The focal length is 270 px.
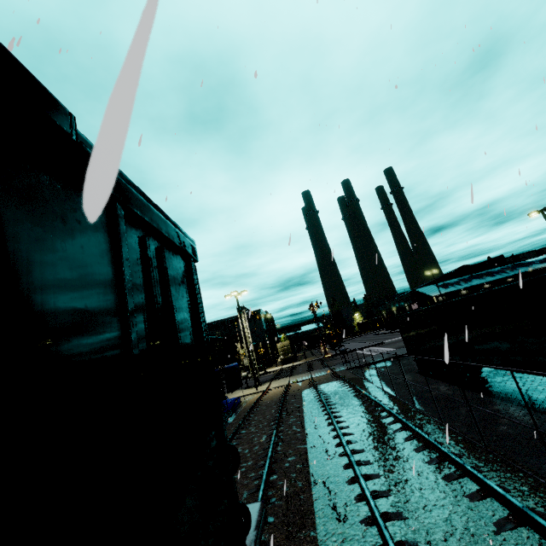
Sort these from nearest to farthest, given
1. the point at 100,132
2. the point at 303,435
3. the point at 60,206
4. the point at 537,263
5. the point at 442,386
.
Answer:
the point at 100,132
the point at 60,206
the point at 303,435
the point at 442,386
the point at 537,263

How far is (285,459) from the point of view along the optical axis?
872 cm

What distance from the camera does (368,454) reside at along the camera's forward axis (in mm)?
7605

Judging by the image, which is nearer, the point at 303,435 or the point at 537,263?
the point at 303,435

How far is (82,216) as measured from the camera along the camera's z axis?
5.21 feet

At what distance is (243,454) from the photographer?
399 inches

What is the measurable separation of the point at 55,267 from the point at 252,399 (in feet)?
78.1

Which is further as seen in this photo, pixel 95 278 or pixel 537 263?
pixel 537 263

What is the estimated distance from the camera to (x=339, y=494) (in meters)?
6.14

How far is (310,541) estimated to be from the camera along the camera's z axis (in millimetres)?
5043

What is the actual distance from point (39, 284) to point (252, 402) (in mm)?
22010

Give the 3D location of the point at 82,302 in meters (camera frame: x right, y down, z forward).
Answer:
(-0.98, 0.15, 1.41)

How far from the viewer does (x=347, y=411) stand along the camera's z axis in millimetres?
12062

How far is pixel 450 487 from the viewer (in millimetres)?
5387

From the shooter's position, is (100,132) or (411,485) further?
(411,485)

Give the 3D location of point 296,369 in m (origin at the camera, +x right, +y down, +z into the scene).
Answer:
(3.34, 13.80, 38.91)

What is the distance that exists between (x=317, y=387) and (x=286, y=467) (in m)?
12.0

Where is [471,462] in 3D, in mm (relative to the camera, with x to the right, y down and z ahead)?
(4340, 4153, 5973)

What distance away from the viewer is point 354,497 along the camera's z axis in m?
5.79

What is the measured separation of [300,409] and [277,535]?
10000 millimetres

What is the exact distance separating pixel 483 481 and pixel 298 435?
6971 millimetres

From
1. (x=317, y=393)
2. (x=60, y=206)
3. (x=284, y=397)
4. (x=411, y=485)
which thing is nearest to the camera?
(x=60, y=206)

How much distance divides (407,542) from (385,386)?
12059 millimetres
